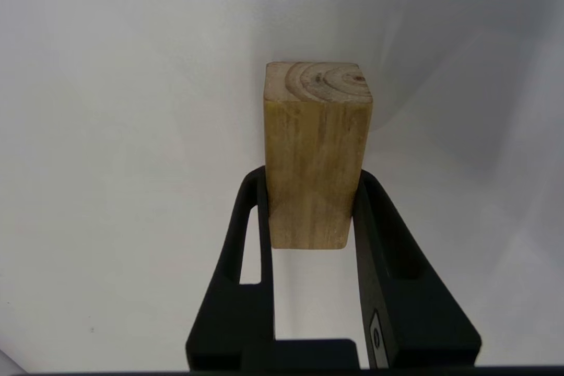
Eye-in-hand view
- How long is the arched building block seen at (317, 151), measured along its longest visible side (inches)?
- 2.5 inches
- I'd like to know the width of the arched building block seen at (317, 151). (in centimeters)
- 2.8 centimeters
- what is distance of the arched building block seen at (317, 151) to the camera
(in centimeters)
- 9.5 centimeters
